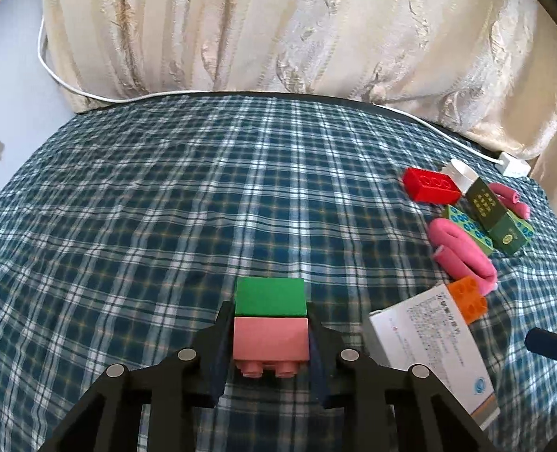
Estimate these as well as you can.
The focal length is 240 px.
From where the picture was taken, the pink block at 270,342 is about 3.6 inches away.
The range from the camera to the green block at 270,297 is 4.2 inches.
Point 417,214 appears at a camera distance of 8.0 inches.
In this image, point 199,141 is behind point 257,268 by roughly 4.2 inches.
